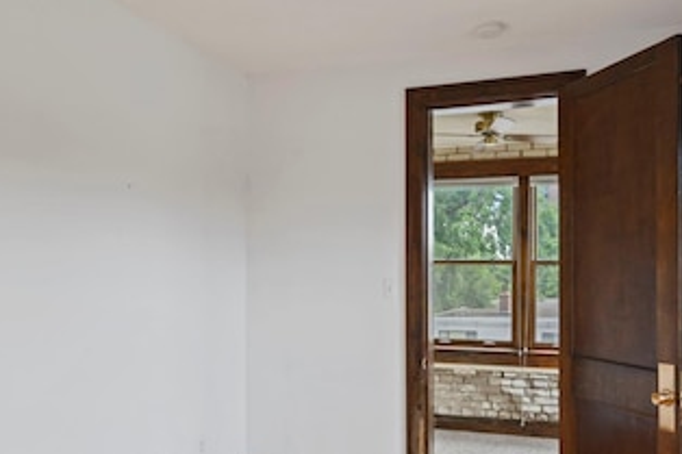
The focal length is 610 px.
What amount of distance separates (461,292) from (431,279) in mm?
2473

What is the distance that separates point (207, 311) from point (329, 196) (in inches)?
38.9

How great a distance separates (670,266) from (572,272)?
72 centimetres

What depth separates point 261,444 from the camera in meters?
3.86

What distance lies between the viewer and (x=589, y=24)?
10.1 ft

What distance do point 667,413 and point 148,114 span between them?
281 cm

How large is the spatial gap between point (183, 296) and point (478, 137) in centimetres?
315

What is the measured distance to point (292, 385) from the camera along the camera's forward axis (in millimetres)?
3812

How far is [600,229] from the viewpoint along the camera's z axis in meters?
2.84

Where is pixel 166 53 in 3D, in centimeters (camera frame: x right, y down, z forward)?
(-89, -89, 342)

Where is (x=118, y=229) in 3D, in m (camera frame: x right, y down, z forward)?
(-1.03, 0.02, 3.06)

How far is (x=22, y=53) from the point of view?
266 cm

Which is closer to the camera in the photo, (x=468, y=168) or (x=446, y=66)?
(x=446, y=66)

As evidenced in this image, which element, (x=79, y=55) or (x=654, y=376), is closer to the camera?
(x=654, y=376)

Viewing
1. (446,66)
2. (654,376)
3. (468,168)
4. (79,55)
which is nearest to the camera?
(654,376)

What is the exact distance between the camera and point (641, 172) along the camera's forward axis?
256 centimetres

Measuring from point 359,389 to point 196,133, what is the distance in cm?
175

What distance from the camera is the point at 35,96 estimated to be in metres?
2.70

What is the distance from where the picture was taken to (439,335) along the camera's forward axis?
19.6 ft

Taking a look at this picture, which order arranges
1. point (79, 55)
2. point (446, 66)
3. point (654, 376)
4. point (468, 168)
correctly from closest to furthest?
1. point (654, 376)
2. point (79, 55)
3. point (446, 66)
4. point (468, 168)

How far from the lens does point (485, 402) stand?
5291mm

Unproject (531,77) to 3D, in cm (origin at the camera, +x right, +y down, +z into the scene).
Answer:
(106, -82, 334)

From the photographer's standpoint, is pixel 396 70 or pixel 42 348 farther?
pixel 396 70
